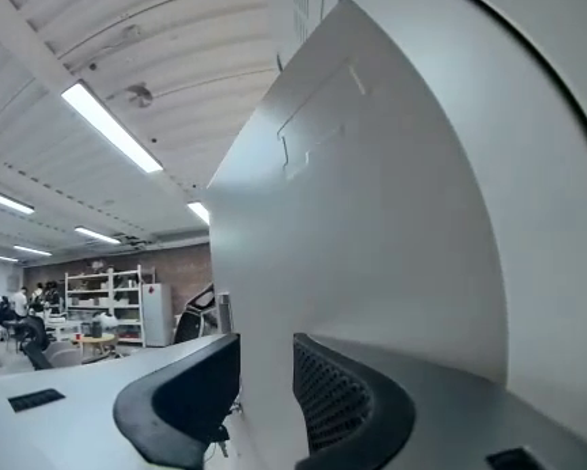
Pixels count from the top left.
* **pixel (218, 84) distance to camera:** 1.41m
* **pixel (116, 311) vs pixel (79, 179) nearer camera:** Pixel (79, 179)
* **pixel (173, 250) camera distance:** 4.01m
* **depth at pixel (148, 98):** 1.00m
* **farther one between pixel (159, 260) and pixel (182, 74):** Pixel (159, 260)
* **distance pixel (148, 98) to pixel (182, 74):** 0.44m
